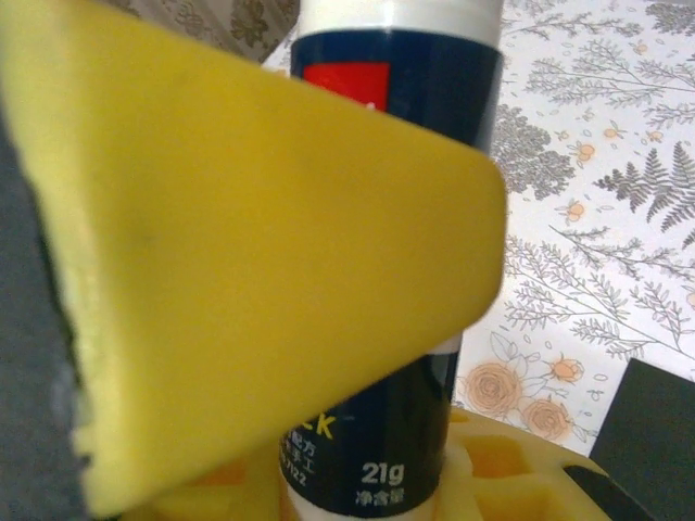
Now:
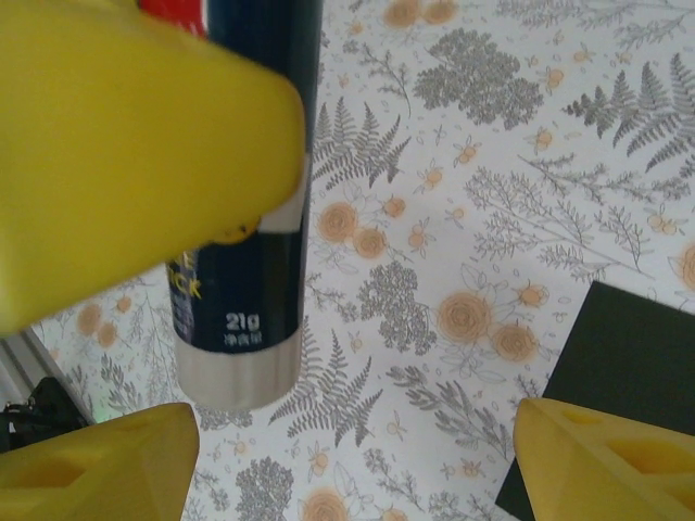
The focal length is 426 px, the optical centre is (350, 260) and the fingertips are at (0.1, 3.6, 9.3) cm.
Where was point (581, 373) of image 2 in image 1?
[622, 459]
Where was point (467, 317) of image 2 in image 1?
[496, 388]
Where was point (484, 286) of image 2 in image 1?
[515, 356]
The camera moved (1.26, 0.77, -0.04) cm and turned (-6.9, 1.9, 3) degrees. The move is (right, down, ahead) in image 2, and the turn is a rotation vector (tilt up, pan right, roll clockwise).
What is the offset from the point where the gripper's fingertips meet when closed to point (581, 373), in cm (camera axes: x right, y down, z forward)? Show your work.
Match in image 1: (622, 459)
Lens distortion: small, but the shift is too small to rely on once the turn is undone
Estimated depth: about 29.5 cm
Right of the camera: about 16.2 cm
Down from the camera: about 8.0 cm
From the fingertips = (right, down, depth) - fingertips = (16.2, 8.0, 29.5) - (0.1, 3.6, 9.3) = (16.1, 4.4, 20.2) cm
Between the fingers? no
